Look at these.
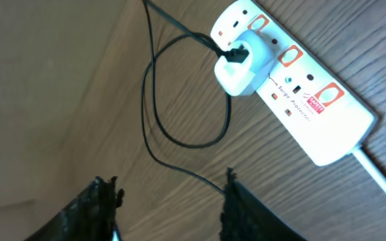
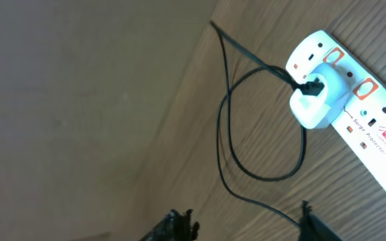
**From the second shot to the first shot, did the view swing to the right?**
yes

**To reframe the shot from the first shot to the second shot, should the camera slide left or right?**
left

